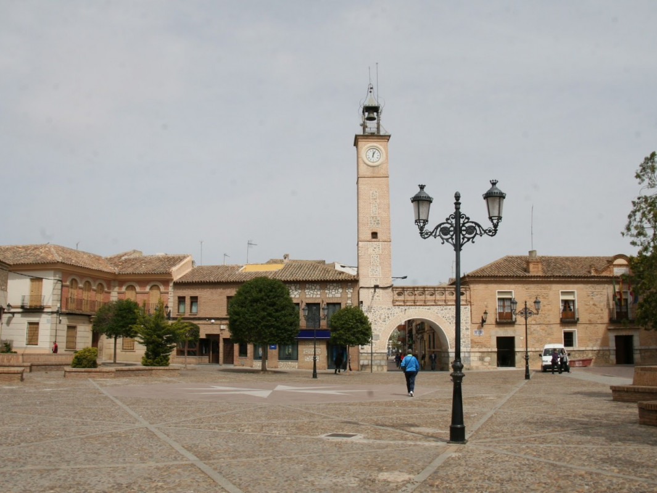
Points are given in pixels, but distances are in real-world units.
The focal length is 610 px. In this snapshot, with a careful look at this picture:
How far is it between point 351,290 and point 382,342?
3.84m

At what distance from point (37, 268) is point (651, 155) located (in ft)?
118

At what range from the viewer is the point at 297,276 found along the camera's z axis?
39.7 metres

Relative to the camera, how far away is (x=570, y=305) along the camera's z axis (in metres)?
39.8

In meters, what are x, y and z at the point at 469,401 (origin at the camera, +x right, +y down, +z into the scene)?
(3.65, 4.02, 15.84)

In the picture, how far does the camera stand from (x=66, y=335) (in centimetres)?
3843

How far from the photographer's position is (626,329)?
130ft

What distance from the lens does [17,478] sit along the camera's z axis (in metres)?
6.75

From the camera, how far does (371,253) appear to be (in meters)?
38.4

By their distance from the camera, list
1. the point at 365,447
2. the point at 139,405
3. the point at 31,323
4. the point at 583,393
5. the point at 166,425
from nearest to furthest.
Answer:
the point at 365,447, the point at 166,425, the point at 139,405, the point at 583,393, the point at 31,323

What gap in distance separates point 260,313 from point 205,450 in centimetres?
2315

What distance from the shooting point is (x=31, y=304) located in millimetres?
38056

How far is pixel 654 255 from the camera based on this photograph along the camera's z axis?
521 inches

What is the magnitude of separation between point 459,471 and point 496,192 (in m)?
4.85

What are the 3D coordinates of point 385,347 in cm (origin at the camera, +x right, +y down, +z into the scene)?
(354, 630, 3802)

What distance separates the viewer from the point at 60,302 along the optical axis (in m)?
38.1

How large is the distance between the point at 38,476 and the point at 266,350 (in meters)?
26.4

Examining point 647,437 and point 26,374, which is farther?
point 26,374

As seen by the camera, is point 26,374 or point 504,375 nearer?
point 26,374

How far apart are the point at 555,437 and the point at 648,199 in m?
6.38

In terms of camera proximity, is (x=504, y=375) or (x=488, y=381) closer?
(x=488, y=381)

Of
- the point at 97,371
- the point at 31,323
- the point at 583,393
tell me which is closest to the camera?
the point at 583,393

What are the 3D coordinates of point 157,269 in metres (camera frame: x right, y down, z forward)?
(-11.72, 1.61, 41.91)
